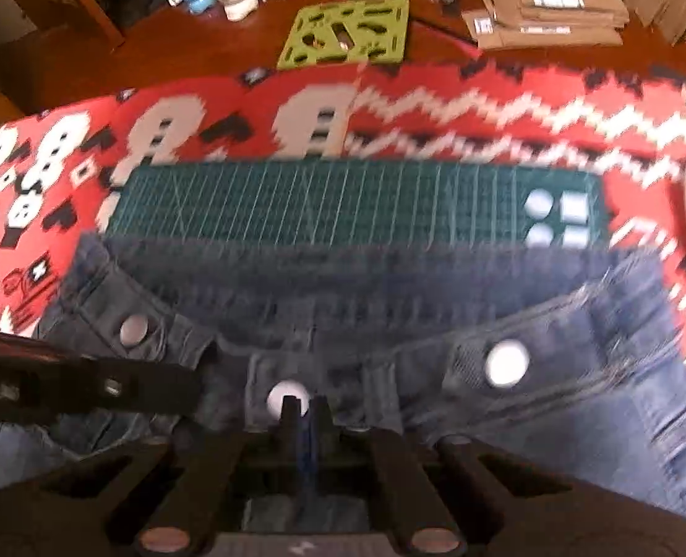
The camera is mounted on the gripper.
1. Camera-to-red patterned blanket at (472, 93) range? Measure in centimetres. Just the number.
26
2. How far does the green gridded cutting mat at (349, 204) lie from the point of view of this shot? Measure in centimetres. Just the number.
24
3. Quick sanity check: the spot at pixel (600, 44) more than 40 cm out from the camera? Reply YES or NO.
YES
